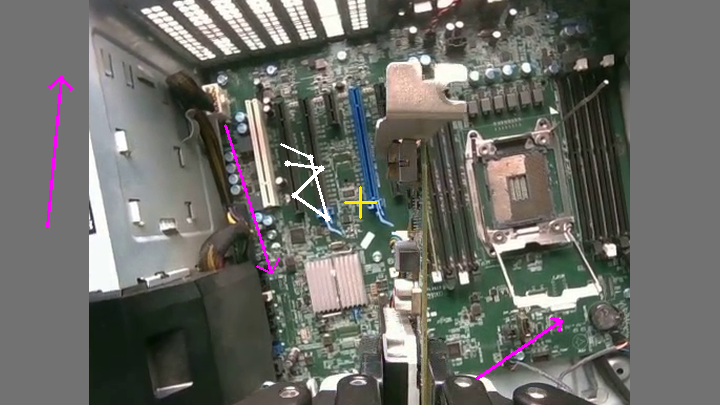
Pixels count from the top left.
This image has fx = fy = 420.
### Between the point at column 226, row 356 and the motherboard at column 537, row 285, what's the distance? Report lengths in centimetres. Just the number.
23.9

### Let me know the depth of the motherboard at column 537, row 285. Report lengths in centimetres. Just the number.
32.5

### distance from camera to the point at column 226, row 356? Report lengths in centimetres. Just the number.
23.9

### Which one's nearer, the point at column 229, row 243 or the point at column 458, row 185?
point at column 229, row 243

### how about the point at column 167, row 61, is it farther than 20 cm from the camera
yes

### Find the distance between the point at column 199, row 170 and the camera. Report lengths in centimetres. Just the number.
31.8

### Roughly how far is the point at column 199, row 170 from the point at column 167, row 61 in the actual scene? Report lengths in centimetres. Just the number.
7.8

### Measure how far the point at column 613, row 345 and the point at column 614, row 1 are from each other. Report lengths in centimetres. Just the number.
26.9

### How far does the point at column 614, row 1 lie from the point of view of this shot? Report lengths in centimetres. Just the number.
31.4

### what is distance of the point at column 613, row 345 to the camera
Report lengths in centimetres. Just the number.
31.5

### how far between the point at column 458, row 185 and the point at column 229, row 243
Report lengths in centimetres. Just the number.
17.8

